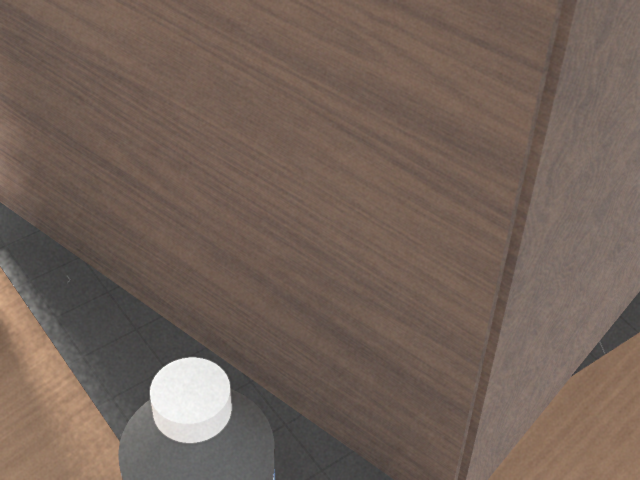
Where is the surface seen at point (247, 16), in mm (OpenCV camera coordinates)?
(-27, -82, 404)

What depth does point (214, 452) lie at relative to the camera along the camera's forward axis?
0.42 metres

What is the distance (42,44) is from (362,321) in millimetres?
200

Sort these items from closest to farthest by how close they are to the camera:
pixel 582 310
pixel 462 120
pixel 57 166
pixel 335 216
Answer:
pixel 462 120, pixel 335 216, pixel 582 310, pixel 57 166

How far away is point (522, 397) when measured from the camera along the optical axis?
0.51 meters

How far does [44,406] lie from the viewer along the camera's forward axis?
566 millimetres

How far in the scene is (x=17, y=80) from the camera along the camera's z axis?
1.820 feet

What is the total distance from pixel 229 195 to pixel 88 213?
135 mm

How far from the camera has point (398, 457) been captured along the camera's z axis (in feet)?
1.72

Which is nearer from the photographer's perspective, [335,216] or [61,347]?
[335,216]

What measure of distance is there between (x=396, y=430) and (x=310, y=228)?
11.4 centimetres

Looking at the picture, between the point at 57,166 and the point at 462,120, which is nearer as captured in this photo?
the point at 462,120

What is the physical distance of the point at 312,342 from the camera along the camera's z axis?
0.51 meters

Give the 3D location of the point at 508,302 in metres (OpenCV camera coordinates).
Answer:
(0.070, 0.023, 0.410)

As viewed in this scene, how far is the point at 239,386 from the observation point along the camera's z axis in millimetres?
576

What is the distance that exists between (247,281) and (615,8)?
238 mm

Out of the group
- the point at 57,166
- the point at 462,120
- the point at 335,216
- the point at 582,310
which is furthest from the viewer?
the point at 57,166

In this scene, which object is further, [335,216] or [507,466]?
[507,466]

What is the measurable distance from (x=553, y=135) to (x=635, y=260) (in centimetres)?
23.8

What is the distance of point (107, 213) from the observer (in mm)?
576

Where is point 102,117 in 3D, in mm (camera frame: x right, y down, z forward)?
(-103, -58, 520)

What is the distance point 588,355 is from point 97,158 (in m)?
0.28

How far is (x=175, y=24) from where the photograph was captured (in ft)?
1.43
